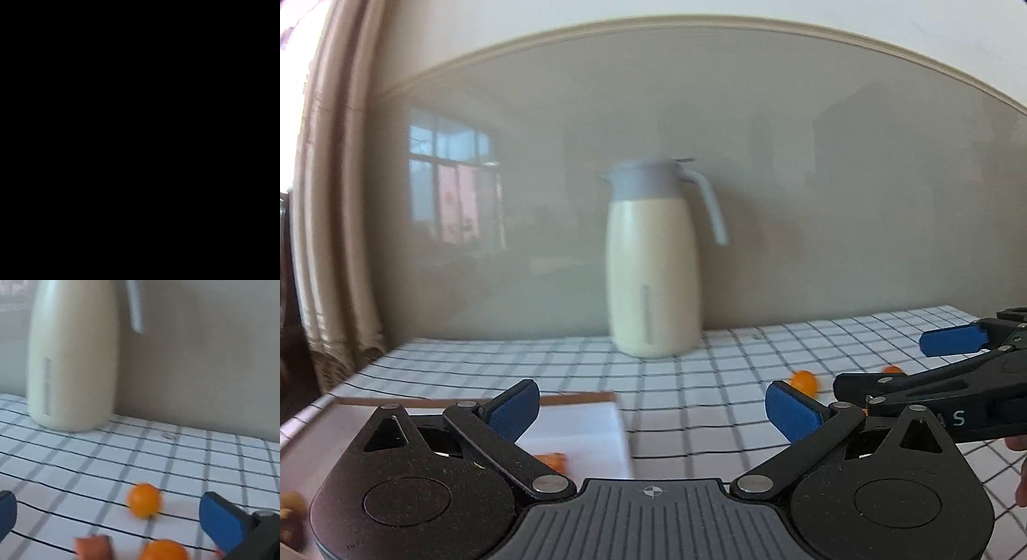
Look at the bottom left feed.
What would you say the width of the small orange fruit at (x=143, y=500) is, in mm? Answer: Somewhere near 33 mm.
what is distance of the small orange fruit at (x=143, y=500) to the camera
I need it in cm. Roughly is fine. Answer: Roughly 30 cm from the viewpoint.
